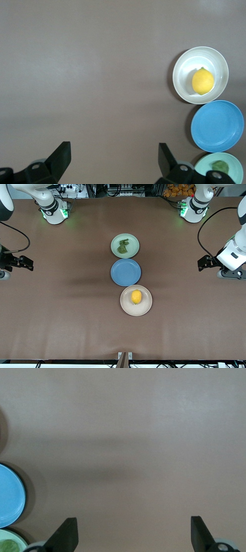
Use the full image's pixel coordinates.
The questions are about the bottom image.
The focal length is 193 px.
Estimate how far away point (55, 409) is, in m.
0.523
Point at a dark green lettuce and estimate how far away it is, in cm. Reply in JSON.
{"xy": [6, 548], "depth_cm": 55.6}
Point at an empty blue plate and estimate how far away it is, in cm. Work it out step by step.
Pixel: (2, 495)
Edge pixels: (6, 466), (6, 526)
Apparent span = 526 - 466 = 60 px
True span ~ 17.5 cm
Distance = focal length * true span / apparent span = 193 * 17.5 / 60 = 56.3 cm
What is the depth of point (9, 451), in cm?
54.2
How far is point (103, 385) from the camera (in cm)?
51.1
